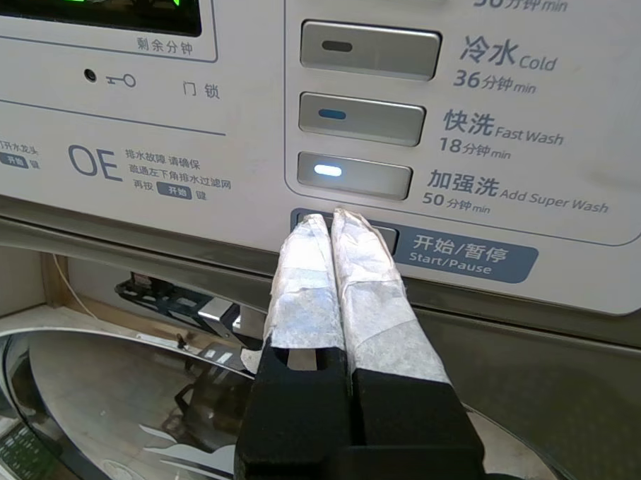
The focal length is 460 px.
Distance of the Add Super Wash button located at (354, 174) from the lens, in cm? 13
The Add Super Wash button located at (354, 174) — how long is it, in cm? 3
